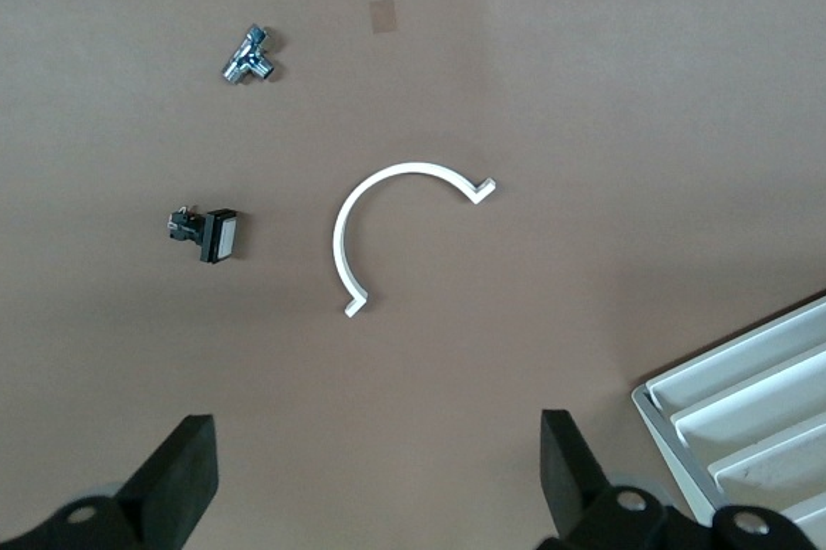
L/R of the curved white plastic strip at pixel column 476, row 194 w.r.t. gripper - right
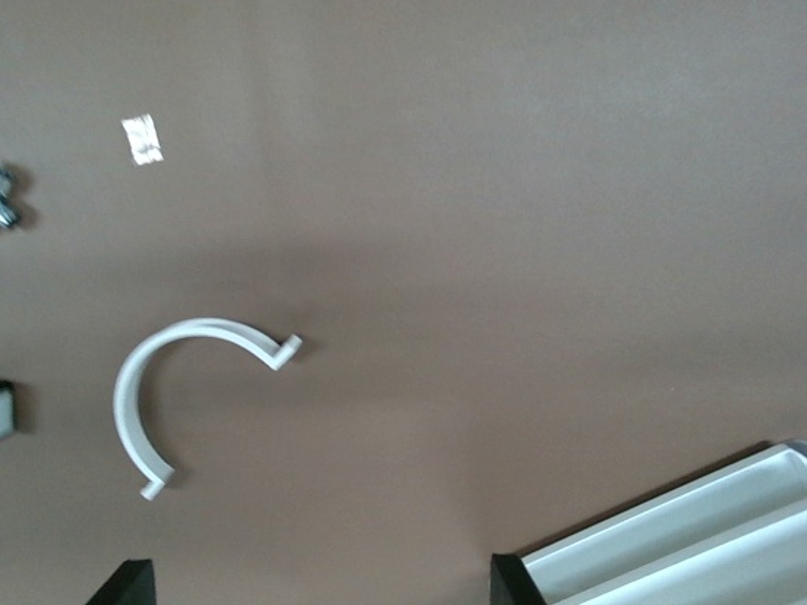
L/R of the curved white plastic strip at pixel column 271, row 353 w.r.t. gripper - left
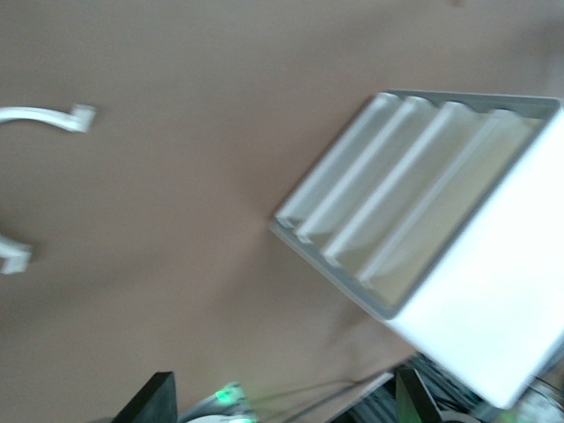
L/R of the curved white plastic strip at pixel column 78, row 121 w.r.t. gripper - left
